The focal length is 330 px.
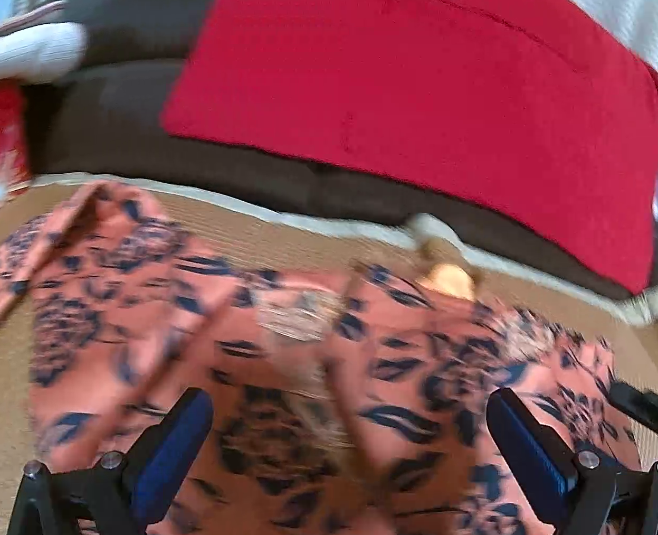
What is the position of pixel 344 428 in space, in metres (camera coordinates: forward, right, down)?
(0.190, 0.009, 0.102)

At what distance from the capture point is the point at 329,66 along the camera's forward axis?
1.234ft

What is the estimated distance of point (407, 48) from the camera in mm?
360

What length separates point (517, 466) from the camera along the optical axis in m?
0.073

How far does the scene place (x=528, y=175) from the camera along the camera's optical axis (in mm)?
398

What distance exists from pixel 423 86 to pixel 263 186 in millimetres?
263

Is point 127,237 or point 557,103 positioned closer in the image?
point 127,237

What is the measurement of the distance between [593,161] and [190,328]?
0.581 m

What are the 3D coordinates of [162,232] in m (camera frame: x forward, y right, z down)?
(0.252, -0.142, -0.031)

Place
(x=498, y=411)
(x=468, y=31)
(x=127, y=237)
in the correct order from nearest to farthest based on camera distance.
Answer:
(x=498, y=411) → (x=127, y=237) → (x=468, y=31)

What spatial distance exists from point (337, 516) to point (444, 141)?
431 mm

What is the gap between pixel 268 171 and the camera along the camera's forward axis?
43.9 cm

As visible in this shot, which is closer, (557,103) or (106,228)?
(106,228)

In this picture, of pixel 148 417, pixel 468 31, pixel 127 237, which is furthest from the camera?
pixel 468 31

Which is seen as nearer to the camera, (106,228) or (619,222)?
(106,228)

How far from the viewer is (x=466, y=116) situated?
384 mm

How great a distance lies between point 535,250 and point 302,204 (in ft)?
1.202

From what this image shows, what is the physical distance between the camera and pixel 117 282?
0.682ft

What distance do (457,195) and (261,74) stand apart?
31.8 centimetres

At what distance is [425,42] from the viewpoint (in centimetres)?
35.5

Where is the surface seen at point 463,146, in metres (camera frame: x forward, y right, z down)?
(0.399, 0.181, -0.170)

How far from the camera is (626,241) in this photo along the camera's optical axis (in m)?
0.400

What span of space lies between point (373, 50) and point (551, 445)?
1.493ft
